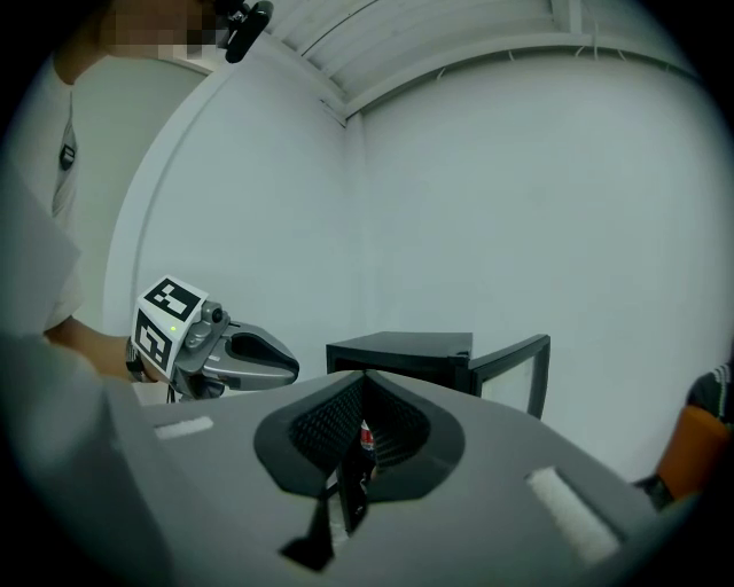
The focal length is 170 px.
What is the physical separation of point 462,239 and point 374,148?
932 mm

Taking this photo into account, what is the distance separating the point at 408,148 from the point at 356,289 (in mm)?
947

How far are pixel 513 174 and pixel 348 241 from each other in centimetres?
95.9

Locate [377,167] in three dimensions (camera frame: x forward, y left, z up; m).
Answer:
(1.006, -0.068, 0.806)

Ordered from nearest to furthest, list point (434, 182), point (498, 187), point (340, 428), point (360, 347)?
point (340, 428) → point (360, 347) → point (498, 187) → point (434, 182)

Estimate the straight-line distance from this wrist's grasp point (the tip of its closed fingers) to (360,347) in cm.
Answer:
36.1

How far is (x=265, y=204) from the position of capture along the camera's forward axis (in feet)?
2.16

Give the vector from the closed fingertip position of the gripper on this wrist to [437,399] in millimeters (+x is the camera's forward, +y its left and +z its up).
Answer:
(-34, -41, 0)

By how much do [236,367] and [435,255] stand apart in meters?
0.82

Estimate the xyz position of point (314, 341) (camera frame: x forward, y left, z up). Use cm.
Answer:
(78.9, 25.1, -24.3)

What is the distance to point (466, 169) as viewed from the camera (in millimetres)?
704

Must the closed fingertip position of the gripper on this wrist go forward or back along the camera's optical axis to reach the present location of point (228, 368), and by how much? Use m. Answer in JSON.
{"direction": "forward", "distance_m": 0.038}

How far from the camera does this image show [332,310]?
0.90 m

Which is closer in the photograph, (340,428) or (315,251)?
(340,428)

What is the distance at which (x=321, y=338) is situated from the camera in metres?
0.82

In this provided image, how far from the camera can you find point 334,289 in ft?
3.05

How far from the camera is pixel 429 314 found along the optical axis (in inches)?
30.43

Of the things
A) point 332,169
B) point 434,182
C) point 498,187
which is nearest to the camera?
point 498,187

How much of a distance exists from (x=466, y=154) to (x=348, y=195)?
761 millimetres

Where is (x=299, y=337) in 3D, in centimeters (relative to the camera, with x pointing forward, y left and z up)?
(73.0, 30.1, -21.3)

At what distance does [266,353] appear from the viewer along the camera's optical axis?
0.669 feet

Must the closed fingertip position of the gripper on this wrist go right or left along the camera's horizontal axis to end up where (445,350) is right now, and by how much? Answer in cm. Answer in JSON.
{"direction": "right", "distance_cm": 19.2}

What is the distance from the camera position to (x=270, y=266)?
0.66m

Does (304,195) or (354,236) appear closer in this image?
(304,195)

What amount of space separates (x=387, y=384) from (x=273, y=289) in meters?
0.70

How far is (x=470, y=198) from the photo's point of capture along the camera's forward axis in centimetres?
69.3

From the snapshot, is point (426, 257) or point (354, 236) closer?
point (426, 257)
